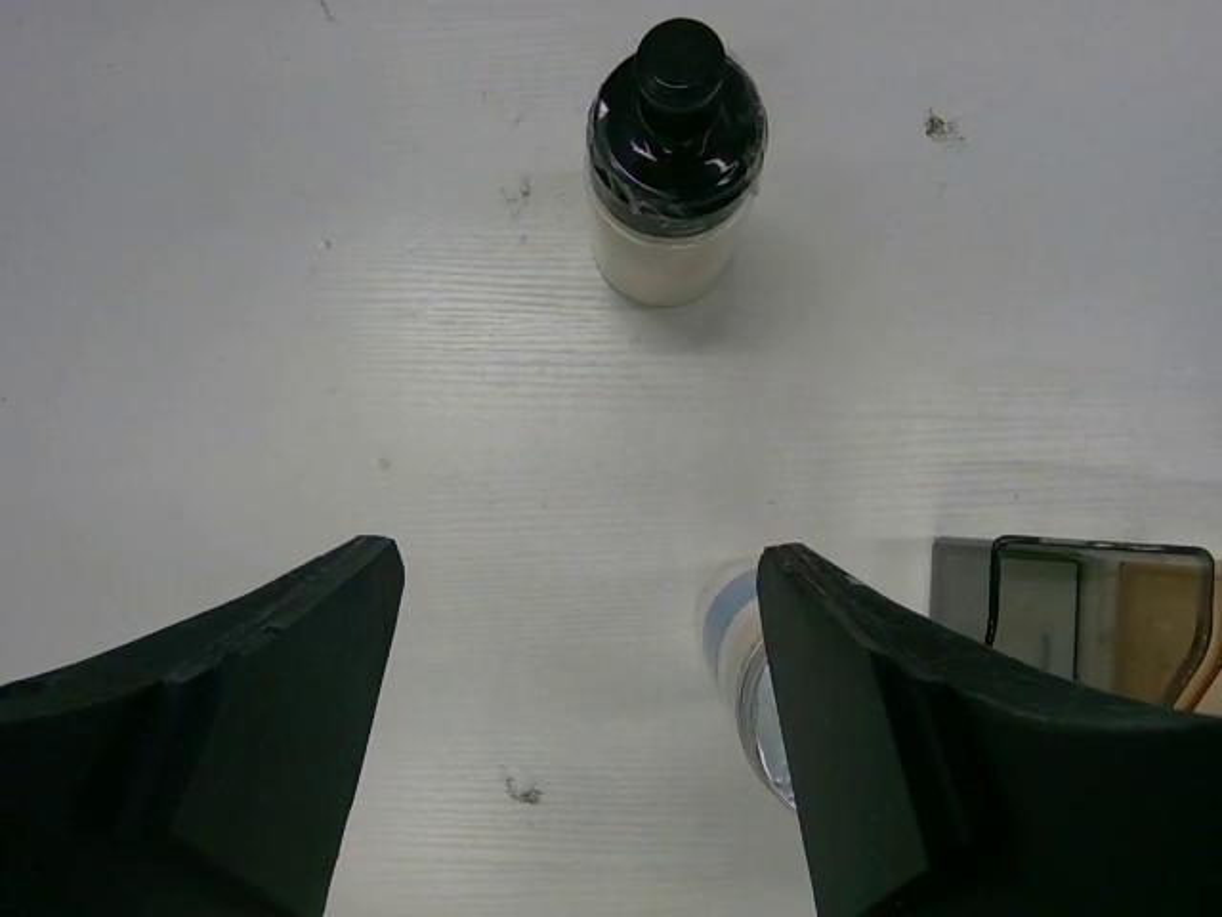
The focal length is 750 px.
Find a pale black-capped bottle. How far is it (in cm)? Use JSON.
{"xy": [676, 132], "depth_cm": 21.8}
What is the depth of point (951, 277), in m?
0.336
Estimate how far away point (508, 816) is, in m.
0.330
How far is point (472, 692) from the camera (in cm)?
33.3
